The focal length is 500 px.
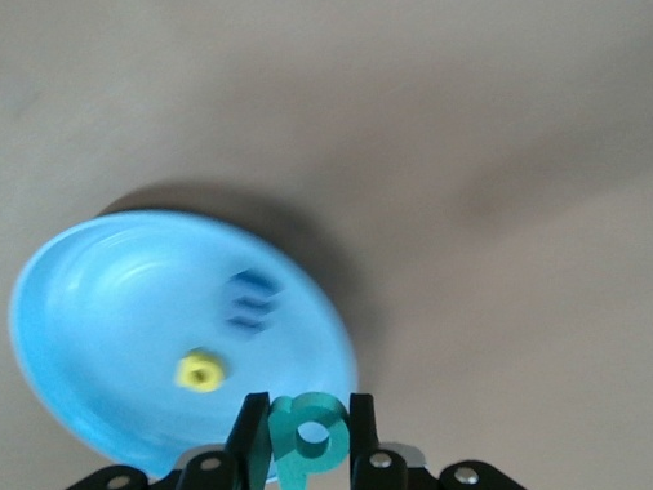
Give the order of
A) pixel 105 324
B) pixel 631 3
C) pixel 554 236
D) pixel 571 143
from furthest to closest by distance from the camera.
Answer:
pixel 105 324, pixel 554 236, pixel 571 143, pixel 631 3

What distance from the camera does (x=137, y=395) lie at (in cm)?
32.8

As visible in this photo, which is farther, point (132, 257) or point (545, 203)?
point (132, 257)

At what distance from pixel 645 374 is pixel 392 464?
0.231 metres

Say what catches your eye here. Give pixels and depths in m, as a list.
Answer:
- blue plate (105, 316): 0.303 m

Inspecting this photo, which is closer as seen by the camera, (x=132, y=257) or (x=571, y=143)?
(x=571, y=143)

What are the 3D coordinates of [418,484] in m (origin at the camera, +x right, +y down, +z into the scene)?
(0.021, 0.055, 0.116)

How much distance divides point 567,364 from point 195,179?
9.01 inches

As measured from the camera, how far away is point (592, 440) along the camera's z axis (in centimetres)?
30.4

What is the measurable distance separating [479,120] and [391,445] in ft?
0.503

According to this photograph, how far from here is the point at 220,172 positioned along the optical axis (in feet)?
0.834

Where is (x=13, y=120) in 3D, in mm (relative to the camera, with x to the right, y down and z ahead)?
(-160, -64, 257)

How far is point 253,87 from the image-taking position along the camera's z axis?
232 mm

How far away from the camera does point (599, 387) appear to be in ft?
0.935

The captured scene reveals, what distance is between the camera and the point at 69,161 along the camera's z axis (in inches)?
10.39

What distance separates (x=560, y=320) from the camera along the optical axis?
0.877 feet

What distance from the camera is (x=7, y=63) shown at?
244 mm

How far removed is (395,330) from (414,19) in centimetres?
16.4
